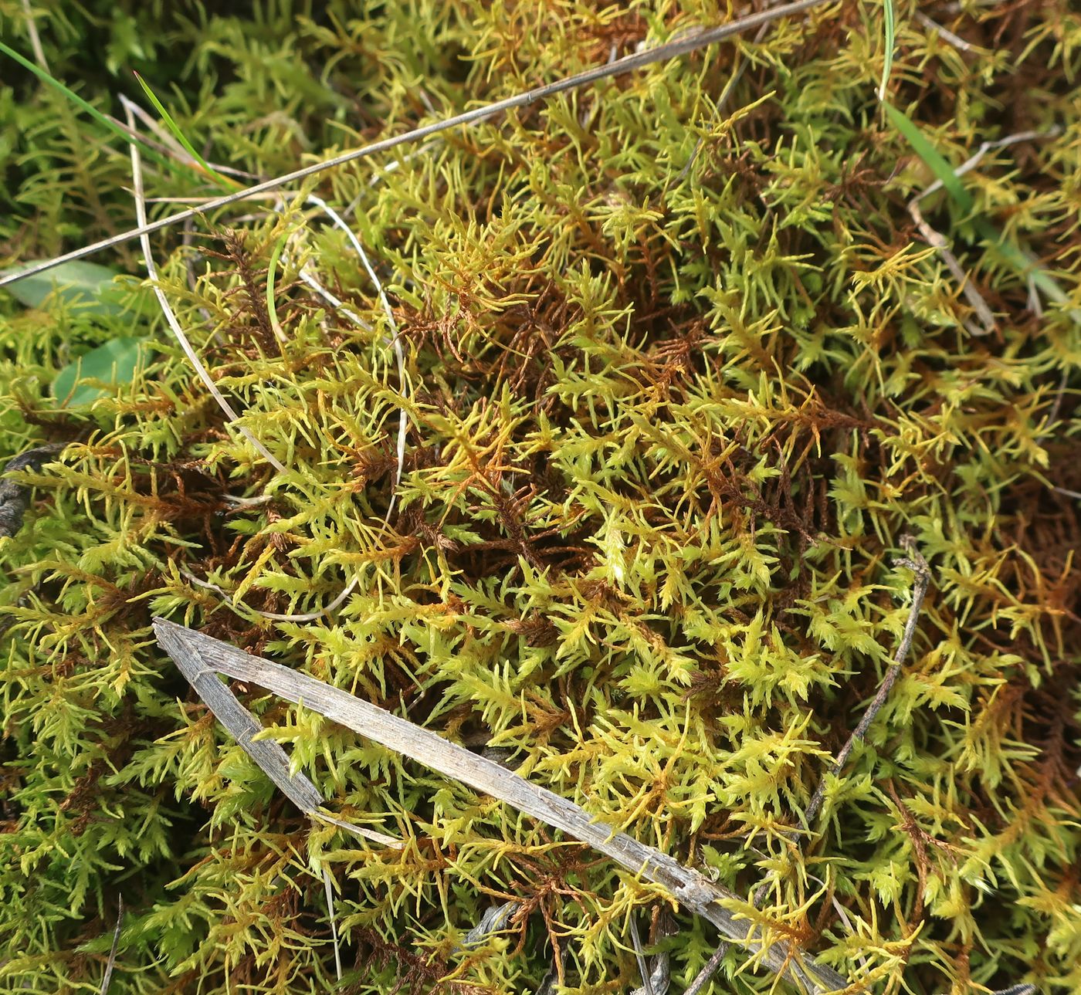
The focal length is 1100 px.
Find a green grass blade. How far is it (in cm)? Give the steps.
Position in the image: (984, 226)
Opposite edges: (882, 103), (1072, 319)
Size in pixels = √((1072 - 882)² + (319 - 103)²) = 288 px
True size ≈ 2.7 cm
Depth = focal length · true size / size in pixels = 1100 · 2.7 / 288 = 10.3 cm
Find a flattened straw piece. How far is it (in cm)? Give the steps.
Position in the image: (170, 311)
Opposite edges: (127, 110), (280, 470)
Size in pixels = √((280 - 127)² + (470 - 110)²) = 391 px
True size ≈ 3.4 cm
Depth = focal length · true size / size in pixels = 1100 · 3.4 / 391 = 9.6 cm
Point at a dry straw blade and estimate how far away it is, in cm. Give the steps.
Position in the image: (248, 727)
Opposite edges: (154, 624), (394, 846)
Size in pixels = √((394 - 154)² + (846 - 624)²) = 327 px
True size ≈ 2.7 cm
Depth = focal length · true size / size in pixels = 1100 · 2.7 / 327 = 9.1 cm
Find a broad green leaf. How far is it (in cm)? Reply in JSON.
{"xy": [99, 368], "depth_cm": 10.3}
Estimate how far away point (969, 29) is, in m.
0.105
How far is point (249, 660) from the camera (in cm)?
9.2
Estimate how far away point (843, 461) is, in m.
0.095
